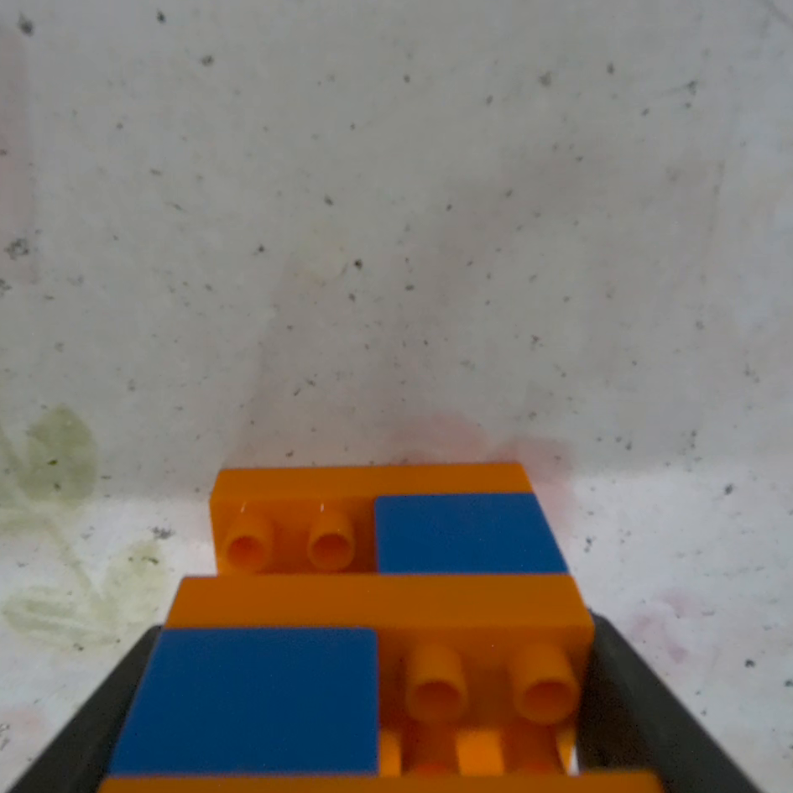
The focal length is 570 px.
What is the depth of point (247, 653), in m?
0.079
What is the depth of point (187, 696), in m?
0.073
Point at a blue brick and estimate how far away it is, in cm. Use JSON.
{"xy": [252, 700], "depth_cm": 7.3}
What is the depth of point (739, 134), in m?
0.098
